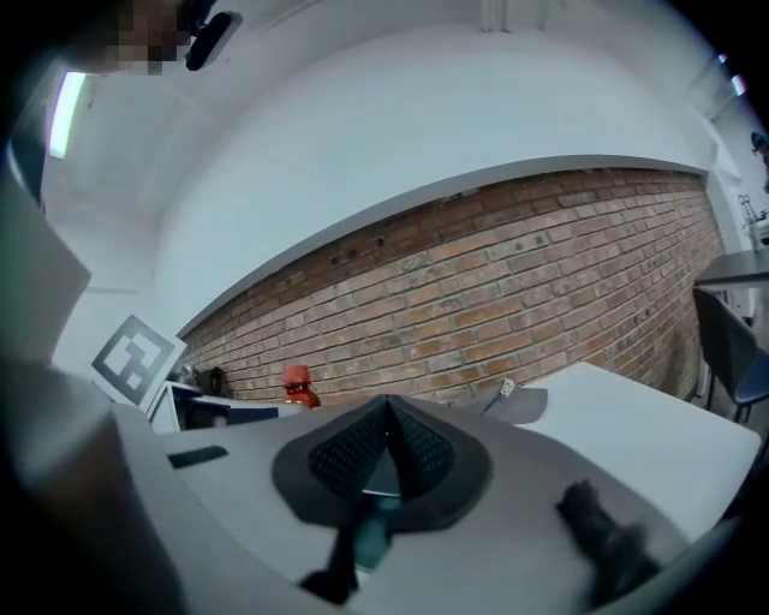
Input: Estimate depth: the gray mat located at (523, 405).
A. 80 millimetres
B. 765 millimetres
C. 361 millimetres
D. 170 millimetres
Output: C. 361 millimetres
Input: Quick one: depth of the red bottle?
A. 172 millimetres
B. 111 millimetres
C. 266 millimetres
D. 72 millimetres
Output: A. 172 millimetres
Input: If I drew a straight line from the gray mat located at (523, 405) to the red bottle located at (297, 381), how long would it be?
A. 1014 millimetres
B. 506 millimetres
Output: B. 506 millimetres
